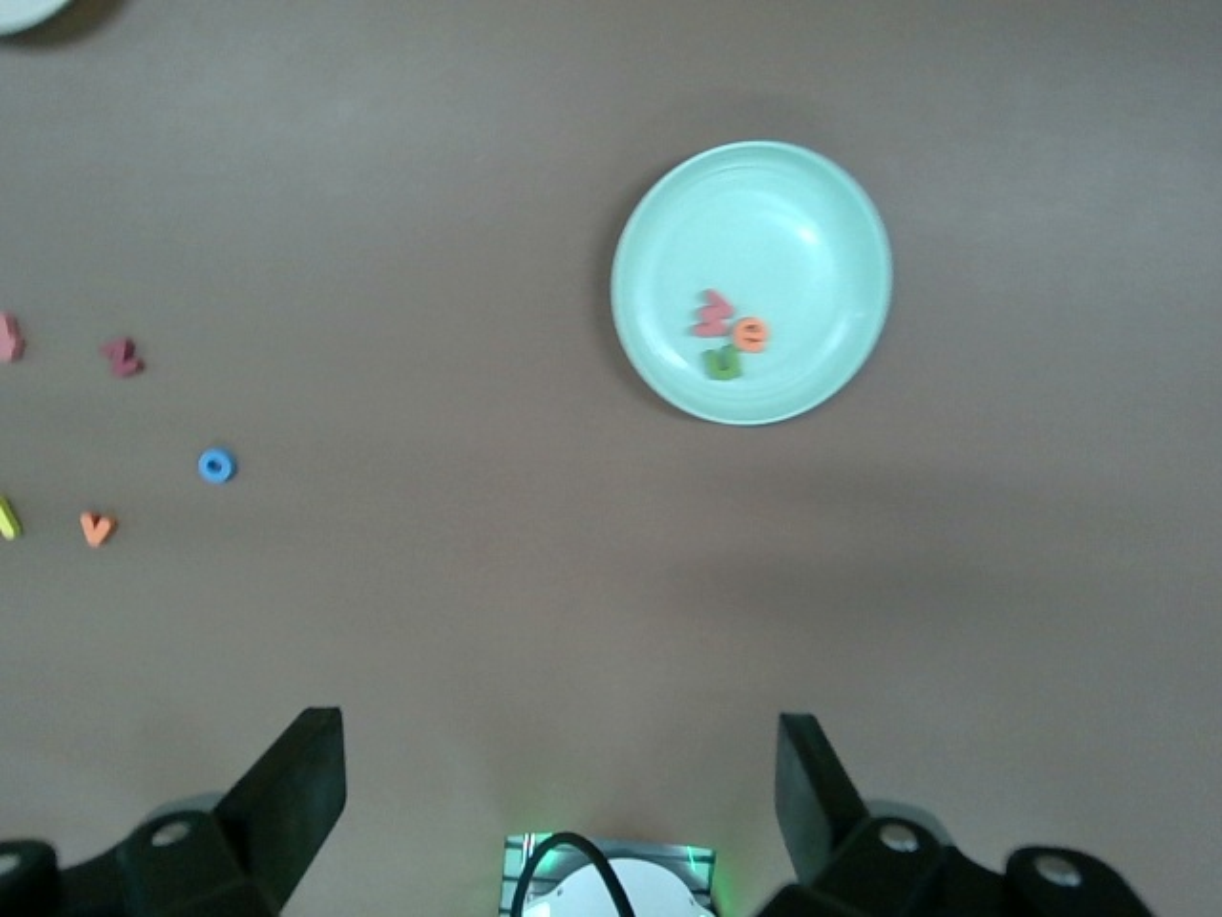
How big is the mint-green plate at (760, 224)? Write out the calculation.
Real size ~ 19.8 cm
Edge pixels: (751, 142), (751, 423)
Size in pixels = 423 - 142 = 281 px
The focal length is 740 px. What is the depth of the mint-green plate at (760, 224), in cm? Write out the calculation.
Distance from the camera = focal length * real size / size in pixels = 740 * 19.8 / 281 = 52.1 cm
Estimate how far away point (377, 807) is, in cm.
66.9
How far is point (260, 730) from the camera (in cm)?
64.4
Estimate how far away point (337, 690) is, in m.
0.635
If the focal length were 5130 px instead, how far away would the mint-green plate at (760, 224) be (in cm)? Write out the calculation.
Distance from the camera = focal length * real size / size in pixels = 5130 * 19.8 / 281 = 361.5 cm
